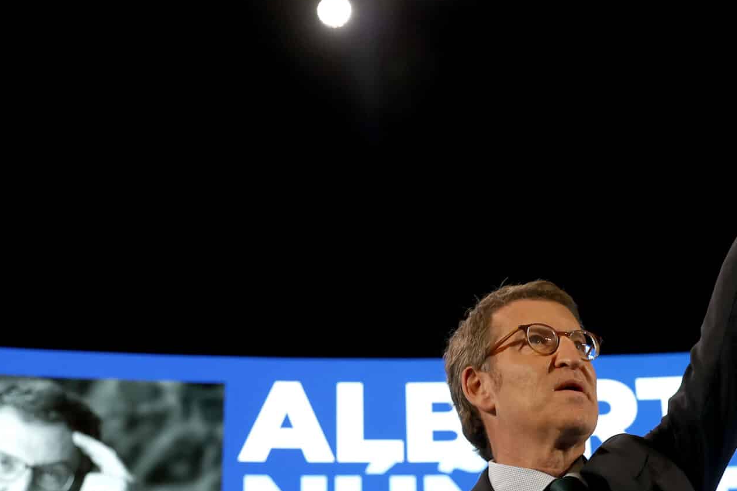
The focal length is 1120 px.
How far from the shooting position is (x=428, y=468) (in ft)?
16.1

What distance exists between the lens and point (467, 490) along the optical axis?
4911mm

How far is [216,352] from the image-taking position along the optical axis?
5544 mm

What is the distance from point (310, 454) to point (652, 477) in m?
3.41

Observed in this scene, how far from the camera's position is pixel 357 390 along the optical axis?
505 centimetres

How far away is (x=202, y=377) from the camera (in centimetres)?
505

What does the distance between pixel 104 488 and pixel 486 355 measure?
10.8 ft

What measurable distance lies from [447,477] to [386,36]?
6.42ft

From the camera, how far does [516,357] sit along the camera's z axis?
1876mm

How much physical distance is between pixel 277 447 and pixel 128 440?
0.66 m

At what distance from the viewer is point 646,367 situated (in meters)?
4.95

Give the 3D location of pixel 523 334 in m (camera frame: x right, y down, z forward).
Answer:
(0.26, 0.15, 1.88)

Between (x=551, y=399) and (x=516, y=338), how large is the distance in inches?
5.0

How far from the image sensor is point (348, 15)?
15.8 feet

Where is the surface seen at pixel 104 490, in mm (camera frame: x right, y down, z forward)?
(-1140, 1058, 4797)

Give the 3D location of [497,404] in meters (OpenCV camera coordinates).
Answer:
(0.21, 0.27, 1.89)

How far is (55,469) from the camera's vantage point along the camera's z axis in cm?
475

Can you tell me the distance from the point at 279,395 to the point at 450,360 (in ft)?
10.0
